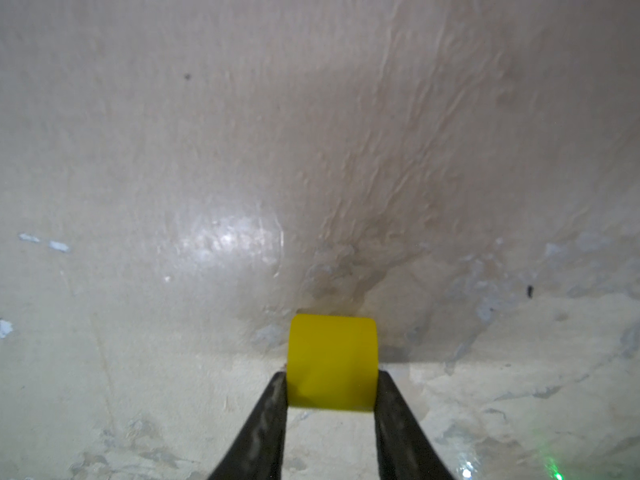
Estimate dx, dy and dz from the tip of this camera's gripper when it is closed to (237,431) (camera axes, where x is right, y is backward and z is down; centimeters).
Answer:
(-4.2, -3.6, 3.5)

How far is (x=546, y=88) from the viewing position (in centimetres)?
6.3

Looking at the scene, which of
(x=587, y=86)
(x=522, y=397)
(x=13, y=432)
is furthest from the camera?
(x=13, y=432)

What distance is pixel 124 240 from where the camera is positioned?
0.301 ft

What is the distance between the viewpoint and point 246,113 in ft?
0.24

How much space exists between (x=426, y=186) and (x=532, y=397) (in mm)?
99

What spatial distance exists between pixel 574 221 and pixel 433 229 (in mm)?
41

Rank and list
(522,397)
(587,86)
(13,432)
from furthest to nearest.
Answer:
1. (13,432)
2. (522,397)
3. (587,86)

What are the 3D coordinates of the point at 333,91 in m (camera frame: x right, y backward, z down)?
(0.003, -0.068, -0.036)

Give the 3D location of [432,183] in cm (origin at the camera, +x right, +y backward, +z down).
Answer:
(3.2, -7.6, -1.5)

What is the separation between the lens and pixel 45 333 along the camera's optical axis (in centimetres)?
11.3

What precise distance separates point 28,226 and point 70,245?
13mm

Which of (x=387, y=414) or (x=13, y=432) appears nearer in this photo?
(x=387, y=414)

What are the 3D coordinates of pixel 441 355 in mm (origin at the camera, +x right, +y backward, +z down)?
(47, -102, 41)

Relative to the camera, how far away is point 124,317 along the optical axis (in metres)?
0.11

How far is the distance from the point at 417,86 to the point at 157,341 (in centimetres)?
12.3

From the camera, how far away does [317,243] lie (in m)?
0.09

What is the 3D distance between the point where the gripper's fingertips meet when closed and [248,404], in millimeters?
48

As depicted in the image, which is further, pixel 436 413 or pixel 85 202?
pixel 436 413

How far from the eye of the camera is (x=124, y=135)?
78mm

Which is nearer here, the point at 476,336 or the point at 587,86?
the point at 587,86

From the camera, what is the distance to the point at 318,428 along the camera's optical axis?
12.6 centimetres

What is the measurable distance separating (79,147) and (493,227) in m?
0.12

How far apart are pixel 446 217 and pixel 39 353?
0.546ft

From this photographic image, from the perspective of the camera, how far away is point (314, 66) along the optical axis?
0.218 feet

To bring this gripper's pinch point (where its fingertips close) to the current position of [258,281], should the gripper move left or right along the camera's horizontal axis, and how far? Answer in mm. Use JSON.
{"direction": "left", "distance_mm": 24}

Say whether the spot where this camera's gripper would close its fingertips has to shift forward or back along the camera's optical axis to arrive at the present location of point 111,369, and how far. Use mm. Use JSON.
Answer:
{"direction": "forward", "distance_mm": 24}
